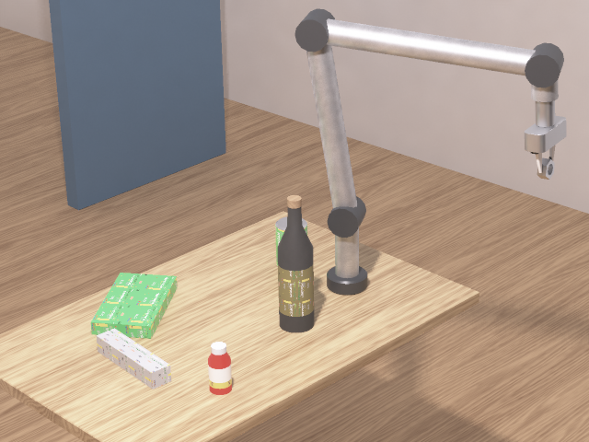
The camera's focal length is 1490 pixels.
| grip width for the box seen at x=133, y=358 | 0.2 ft |
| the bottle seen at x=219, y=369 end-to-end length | 0.4 ft |
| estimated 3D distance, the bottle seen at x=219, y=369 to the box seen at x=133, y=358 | 0.6 ft |
